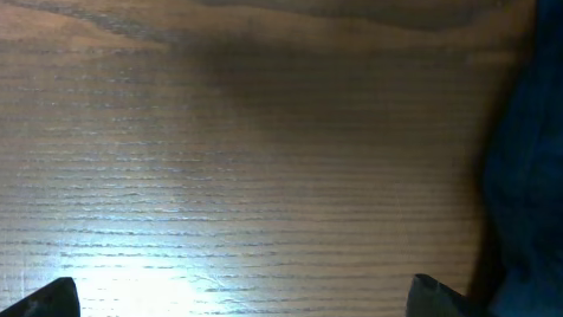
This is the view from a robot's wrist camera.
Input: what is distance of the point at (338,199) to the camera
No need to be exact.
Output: Around 18 cm.
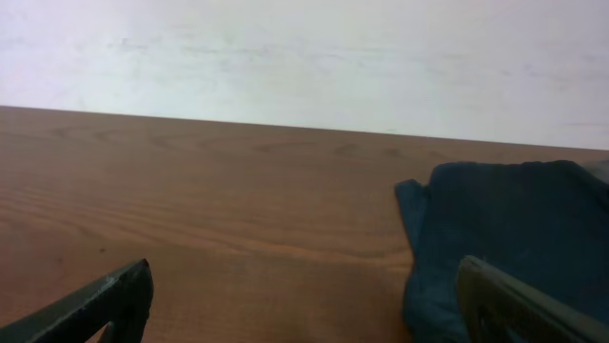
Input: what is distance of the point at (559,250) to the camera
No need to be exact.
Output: Around 31 cm.
